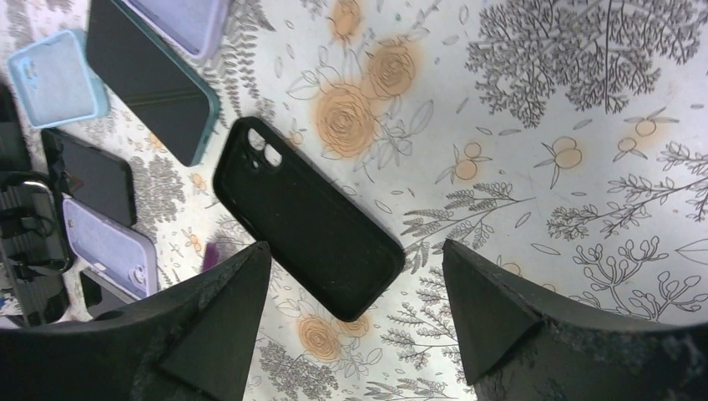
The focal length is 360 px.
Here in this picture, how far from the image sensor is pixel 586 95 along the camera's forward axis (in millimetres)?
157

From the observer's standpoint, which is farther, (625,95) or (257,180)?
(257,180)

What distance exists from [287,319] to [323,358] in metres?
0.04

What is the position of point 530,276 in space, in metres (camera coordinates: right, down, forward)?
(0.092, 0.038, 0.191)

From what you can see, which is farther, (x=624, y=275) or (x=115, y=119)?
(x=115, y=119)

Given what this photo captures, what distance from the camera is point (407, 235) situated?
22.0cm

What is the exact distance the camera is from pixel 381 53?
0.20 m

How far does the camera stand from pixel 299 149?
9.46 inches

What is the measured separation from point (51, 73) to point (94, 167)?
0.334 ft

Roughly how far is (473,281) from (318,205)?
5.79 inches

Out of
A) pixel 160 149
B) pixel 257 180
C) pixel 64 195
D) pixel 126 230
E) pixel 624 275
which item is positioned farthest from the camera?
pixel 64 195

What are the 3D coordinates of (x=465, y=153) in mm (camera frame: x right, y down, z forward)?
(57, -27, 189)

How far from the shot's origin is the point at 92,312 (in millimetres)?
471

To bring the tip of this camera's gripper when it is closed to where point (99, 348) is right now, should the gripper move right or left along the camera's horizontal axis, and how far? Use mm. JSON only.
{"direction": "left", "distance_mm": 37}

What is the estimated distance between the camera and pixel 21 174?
41.0cm

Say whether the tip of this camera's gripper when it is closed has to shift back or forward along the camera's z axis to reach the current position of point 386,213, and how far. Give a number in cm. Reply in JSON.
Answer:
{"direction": "forward", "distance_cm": 7.3}

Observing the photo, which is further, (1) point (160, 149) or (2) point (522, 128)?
(1) point (160, 149)

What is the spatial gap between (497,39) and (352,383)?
254 mm

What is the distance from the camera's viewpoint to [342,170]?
9.01 inches

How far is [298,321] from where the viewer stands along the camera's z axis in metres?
0.29

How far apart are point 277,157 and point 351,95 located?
0.237 feet

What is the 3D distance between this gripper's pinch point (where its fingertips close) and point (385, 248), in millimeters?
78

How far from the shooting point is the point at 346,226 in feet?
0.77

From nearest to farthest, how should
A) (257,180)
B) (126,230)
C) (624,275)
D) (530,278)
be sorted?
(624,275), (530,278), (257,180), (126,230)

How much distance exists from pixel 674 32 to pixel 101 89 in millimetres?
403

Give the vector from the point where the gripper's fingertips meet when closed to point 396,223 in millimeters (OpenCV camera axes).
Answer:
(25, -7, 72)

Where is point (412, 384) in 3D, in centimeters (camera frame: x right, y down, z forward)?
(3.8, 12.6, 25.2)
